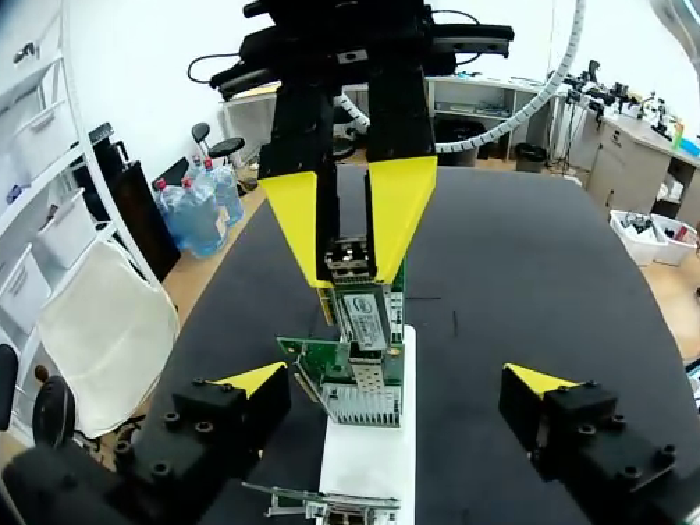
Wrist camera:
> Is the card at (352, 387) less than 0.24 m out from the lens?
yes
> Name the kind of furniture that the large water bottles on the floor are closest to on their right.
The dark table
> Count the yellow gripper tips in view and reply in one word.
Four
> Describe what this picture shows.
Black robot grippers with yellow tips work over a dark table in a workshop, with one gripping a metal module above green circuit boards on a white stand.
